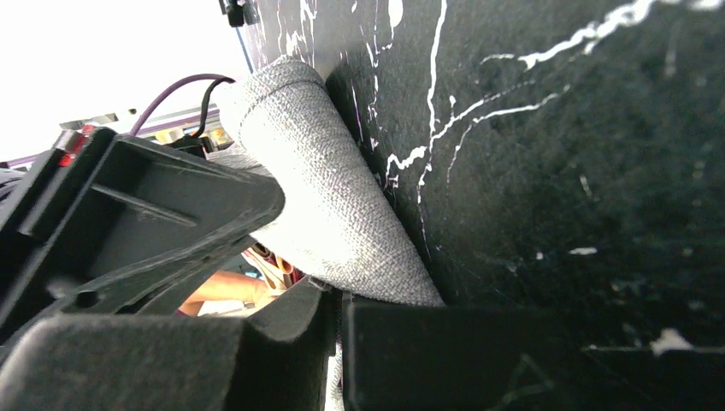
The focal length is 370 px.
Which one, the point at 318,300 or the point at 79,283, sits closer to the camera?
the point at 318,300

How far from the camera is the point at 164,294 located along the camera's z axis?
0.490 ft

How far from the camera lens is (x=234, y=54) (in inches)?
24.18

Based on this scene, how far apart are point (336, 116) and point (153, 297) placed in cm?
10.3

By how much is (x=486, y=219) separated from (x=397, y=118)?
0.035 metres

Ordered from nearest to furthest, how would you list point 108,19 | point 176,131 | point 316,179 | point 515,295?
point 515,295
point 316,179
point 108,19
point 176,131

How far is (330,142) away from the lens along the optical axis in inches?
4.56

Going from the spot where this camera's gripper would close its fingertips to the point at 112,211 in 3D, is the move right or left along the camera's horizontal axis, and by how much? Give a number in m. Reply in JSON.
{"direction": "left", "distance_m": 0.095}

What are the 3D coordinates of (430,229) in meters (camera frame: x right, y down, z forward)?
(0.016, 0.005, 0.089)

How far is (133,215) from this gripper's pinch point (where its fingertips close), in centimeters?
8.7

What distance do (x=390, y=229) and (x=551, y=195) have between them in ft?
0.187

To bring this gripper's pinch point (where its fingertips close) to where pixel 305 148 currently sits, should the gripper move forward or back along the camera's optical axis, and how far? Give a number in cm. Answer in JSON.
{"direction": "back", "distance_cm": 3.4}

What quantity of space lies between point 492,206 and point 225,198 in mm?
105

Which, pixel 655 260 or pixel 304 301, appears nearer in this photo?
pixel 655 260

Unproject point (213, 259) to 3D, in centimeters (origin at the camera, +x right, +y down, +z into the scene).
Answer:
(-5.8, 1.9, 14.3)

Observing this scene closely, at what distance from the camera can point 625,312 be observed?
0.043 meters

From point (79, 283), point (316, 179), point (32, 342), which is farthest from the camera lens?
point (79, 283)

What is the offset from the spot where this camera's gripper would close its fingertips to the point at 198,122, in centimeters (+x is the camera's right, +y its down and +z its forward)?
(-28.3, -17.2, 50.4)

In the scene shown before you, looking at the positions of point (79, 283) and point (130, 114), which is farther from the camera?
point (130, 114)

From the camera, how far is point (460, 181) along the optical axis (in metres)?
0.070

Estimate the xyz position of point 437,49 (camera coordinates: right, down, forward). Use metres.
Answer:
(0.013, -0.028, 0.064)

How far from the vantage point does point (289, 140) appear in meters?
0.117

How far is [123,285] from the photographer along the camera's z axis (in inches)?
5.26

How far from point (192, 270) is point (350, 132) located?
82 millimetres

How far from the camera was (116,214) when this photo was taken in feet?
0.498

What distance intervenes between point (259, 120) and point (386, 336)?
0.105 metres

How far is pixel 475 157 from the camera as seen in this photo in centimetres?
6.3
